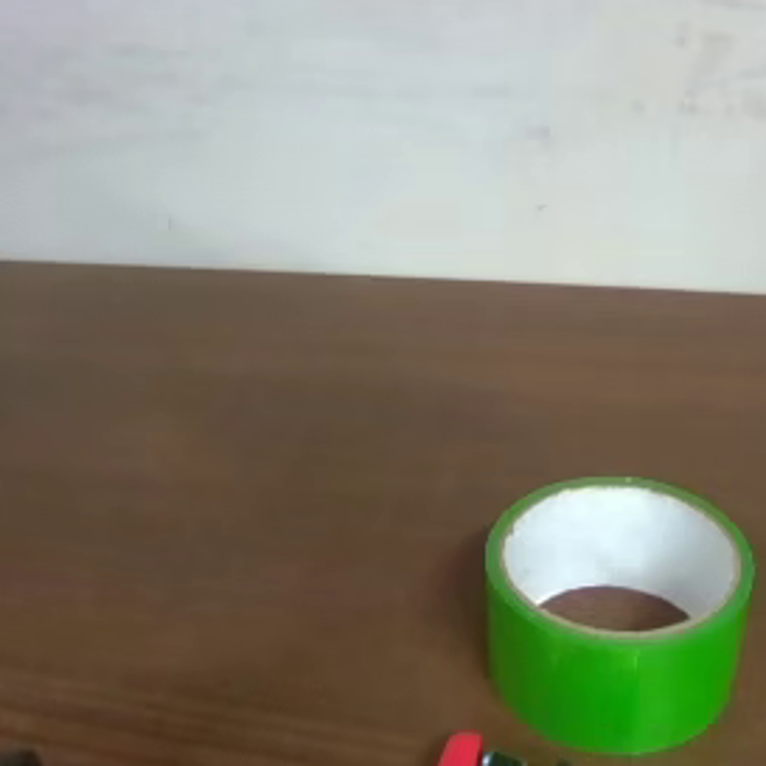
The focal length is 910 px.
Can you tell whether the green-edged tape roll near (621, 691) is broader than 0.2 metres? (Y/N)
Answer: N
Tell me how far into the scene the green-edged tape roll near (621, 691) sits, measured from the camera. Measure in m. Leave out the unit.
Answer: 0.279
